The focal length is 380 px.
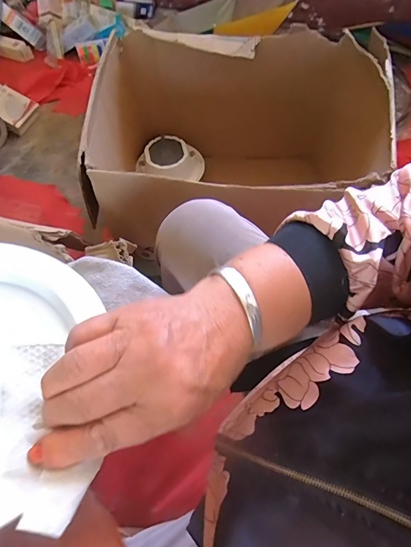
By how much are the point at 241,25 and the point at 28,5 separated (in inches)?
34.11

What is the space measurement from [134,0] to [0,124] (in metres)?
0.77

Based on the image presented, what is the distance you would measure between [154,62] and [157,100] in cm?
8.7

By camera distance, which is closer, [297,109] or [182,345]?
[182,345]

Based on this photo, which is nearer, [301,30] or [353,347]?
[353,347]

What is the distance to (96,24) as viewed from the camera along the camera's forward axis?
133.7 cm

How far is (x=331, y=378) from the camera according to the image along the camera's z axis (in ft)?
0.88

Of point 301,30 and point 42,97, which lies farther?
point 42,97

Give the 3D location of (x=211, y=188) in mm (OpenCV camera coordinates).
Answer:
(10, -132, 585)

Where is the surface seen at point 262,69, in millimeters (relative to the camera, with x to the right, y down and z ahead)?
(131, -471, 870)

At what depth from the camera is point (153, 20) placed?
5.029ft

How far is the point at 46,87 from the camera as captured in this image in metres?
1.29

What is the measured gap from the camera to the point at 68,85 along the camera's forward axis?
1.31 metres

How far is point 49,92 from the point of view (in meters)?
1.29

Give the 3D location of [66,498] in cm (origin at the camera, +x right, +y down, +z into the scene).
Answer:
(-7.0, 11.4, 19.1)

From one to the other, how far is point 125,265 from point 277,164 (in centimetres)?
76.5

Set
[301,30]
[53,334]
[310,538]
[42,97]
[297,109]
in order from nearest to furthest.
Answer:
[310,538], [53,334], [301,30], [297,109], [42,97]

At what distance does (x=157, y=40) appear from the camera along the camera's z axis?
81.9 centimetres

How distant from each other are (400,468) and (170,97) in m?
0.93

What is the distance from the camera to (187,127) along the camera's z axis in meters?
1.00

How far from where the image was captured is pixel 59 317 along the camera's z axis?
0.875ft

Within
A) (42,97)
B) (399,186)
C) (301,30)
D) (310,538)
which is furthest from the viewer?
(42,97)

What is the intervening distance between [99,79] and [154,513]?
0.85m
